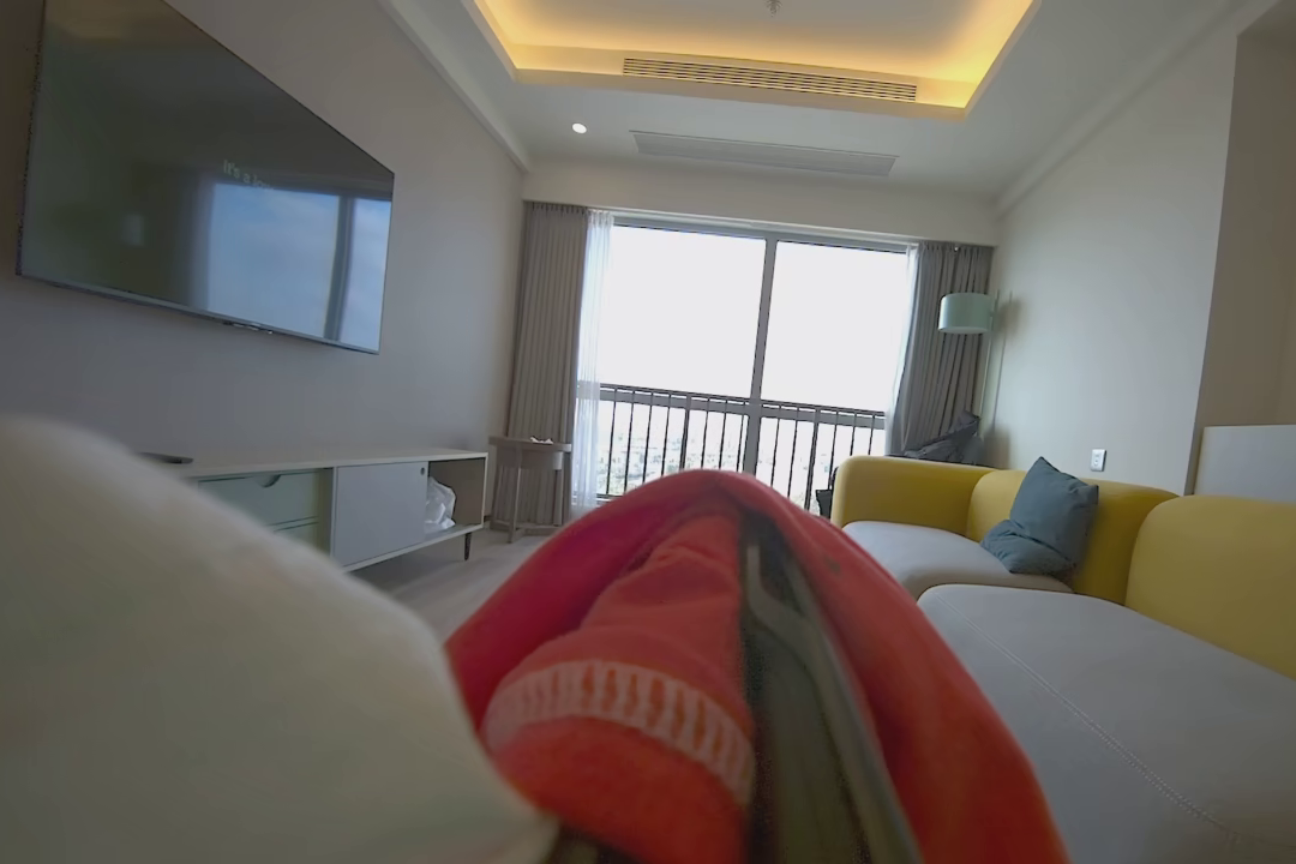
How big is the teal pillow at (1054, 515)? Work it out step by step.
Real size ~ 32.3 cm
Edges: (1017, 573), (1078, 480)
Size in the image = sqrt((1078 - 1017)**2 + (573 - 480)**2) = 111 px
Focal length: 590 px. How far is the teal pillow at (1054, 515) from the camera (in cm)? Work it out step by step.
Distance from the camera = focal length * real size / size in the image = 590 * 32.3 / 111 = 171.7 cm
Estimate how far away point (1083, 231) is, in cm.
255.3
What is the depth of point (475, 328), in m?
3.17
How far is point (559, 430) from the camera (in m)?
3.58
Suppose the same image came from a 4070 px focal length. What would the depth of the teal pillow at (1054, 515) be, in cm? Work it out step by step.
Distance from the camera = focal length * real size / size in the image = 4070 * 32.3 / 111 = 1184.3 cm
